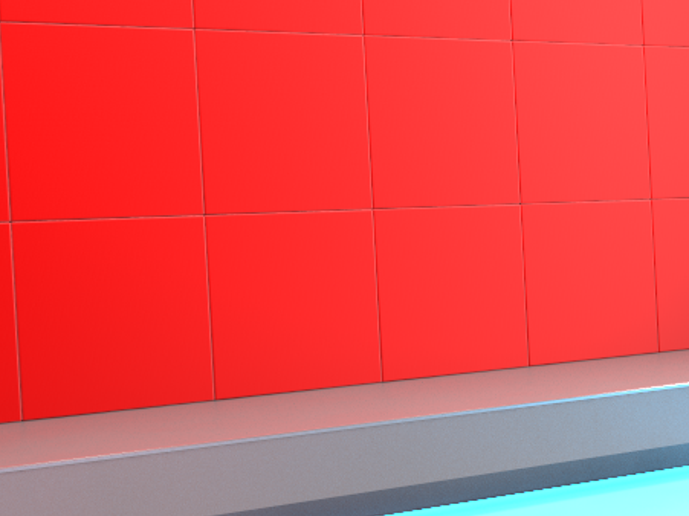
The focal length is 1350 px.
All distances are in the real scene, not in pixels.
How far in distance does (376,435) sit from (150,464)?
20.0 inches

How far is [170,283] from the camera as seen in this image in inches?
144

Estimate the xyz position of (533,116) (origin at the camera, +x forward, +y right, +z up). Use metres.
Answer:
(4.14, 0.58, 0.44)

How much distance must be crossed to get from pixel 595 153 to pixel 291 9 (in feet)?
3.57

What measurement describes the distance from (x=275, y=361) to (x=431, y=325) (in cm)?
49

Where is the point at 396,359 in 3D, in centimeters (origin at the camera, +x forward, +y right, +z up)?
(393, 15, -29)

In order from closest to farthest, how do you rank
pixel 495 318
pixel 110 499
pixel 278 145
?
pixel 110 499
pixel 278 145
pixel 495 318

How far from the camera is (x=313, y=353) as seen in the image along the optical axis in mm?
3822

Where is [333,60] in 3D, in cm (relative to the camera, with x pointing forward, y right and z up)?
(386, -3, 56)

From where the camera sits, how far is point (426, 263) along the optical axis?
156 inches

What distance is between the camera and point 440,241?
399cm

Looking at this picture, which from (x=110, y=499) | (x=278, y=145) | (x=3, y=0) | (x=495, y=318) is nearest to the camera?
(x=110, y=499)

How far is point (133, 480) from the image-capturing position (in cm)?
279

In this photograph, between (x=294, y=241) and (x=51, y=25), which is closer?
(x=51, y=25)

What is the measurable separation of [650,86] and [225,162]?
4.83 ft

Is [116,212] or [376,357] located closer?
[116,212]

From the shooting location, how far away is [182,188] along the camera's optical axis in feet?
12.1

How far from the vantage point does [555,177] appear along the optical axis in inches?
164

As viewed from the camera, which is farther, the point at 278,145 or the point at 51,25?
the point at 278,145

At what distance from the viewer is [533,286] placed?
4.13m

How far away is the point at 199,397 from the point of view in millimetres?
3684

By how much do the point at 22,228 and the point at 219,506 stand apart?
103 cm

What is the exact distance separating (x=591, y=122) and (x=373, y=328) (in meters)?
1.00
